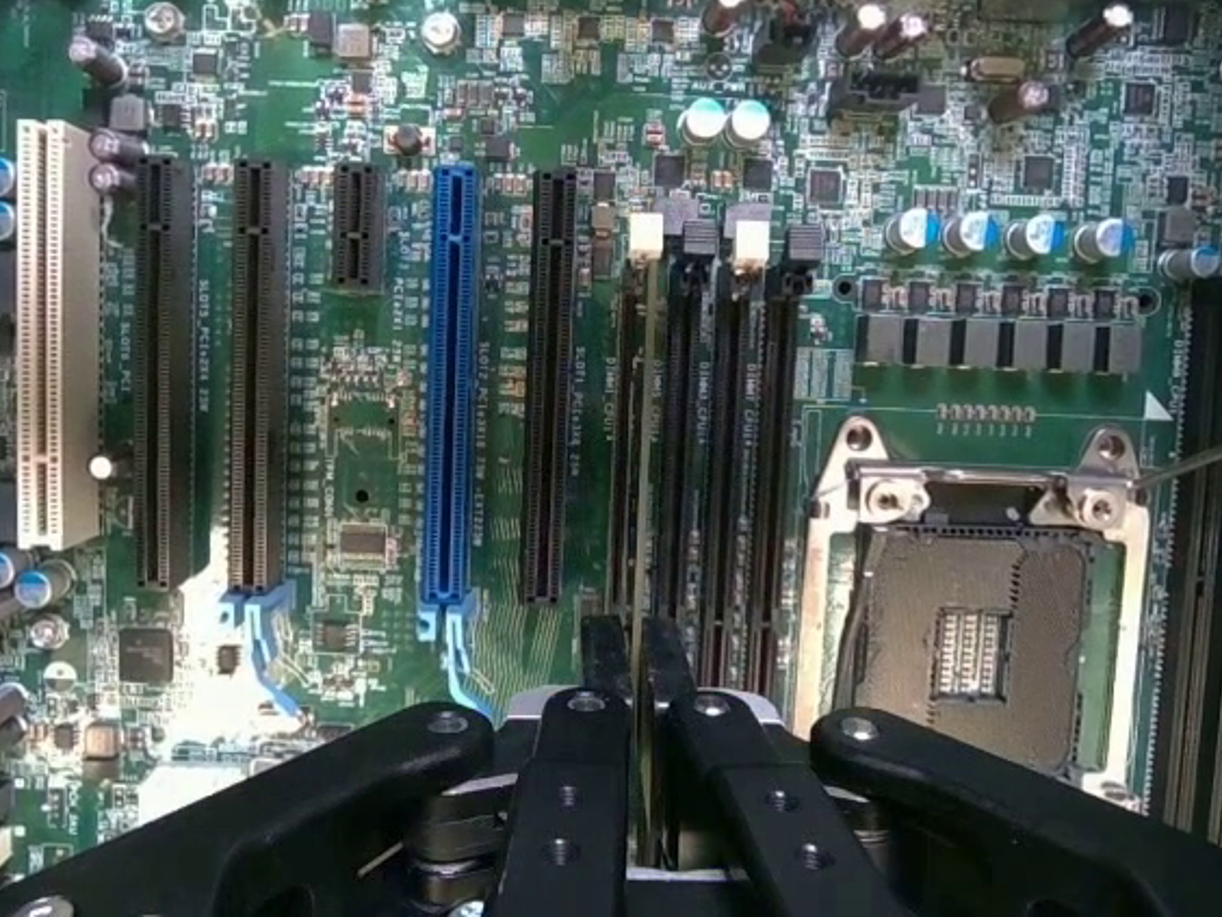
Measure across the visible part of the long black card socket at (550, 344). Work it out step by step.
Real span ~ 8.9 cm
Endpoints: (541, 602), (557, 173)
Apparent span = sqrt((557 - 541)**2 + (602 - 173)**2) = 429 px
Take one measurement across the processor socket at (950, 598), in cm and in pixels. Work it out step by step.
Real span ~ 7.7 cm
Endpoints: (802, 587), (1141, 614)
Apparent span = sqrt((1141 - 802)**2 + (614 - 587)**2) = 340 px
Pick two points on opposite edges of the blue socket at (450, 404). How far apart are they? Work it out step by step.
Real span ~ 9.0 cm
Endpoints: (444, 610), (458, 163)
Apparent span = sqrt((458 - 444)**2 + (610 - 163)**2) = 447 px
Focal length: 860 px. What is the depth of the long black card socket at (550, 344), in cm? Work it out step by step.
Depth = focal length * real span / apparent span = 860 * 8.9 / 429 = 17.8 cm
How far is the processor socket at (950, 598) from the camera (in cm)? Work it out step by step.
Depth = focal length * real span / apparent span = 860 * 7.7 / 340 = 19.5 cm
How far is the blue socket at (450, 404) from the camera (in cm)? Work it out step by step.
Depth = focal length * real span / apparent span = 860 * 9.0 / 447 = 17.3 cm
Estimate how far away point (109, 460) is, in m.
0.171
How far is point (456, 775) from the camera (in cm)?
9.8
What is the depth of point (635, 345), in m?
0.181
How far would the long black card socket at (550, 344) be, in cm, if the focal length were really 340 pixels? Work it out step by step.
Depth = focal length * real span / apparent span = 340 * 8.9 / 429 = 7.1 cm
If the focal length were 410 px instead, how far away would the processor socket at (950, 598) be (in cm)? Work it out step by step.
Depth = focal length * real span / apparent span = 410 * 7.7 / 340 = 9.3 cm
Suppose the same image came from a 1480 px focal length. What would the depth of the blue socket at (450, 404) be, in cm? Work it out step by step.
Depth = focal length * real span / apparent span = 1480 * 9.0 / 447 = 29.8 cm
